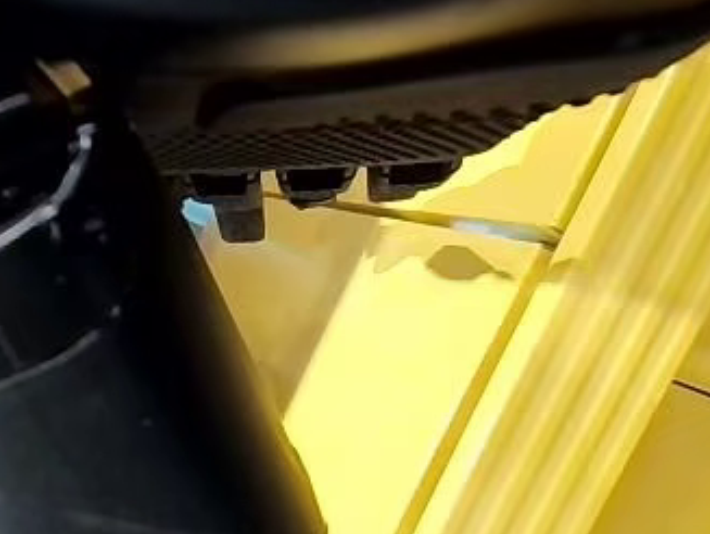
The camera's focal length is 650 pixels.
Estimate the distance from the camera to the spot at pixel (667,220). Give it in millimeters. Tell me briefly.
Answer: Roughly 181 mm.
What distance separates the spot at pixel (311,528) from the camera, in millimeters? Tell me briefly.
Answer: About 67 mm from the camera.
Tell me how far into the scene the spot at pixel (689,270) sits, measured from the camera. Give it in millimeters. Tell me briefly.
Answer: Its depth is about 185 mm.
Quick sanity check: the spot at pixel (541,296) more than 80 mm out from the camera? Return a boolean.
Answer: true
